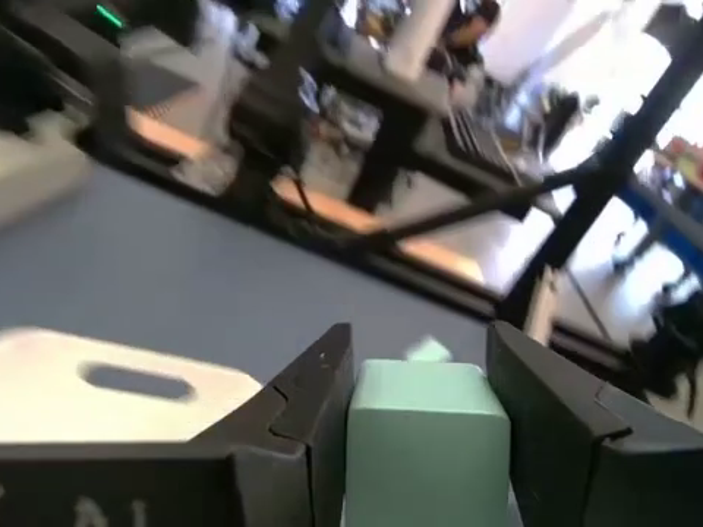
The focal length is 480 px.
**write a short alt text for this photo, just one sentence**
a wrist camera view of a dark gripper above a grey surface, with a blurry, cluttered workspace behind it.

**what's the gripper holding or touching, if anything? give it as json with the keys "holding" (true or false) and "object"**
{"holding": true, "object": "pale green block"}

**what's the real distance the light teal block at (425, 425) to the surface at (6, 177)
[cm]**
41

**Length of the straight line joining the surface at (245, 122) and the surface at (494, 289), in cm?**
38

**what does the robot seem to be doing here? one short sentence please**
it seems to be picking up or moving an object over a table.

**distance from the surface at (683, 145) to the surface at (66, 366), in cm?**
481

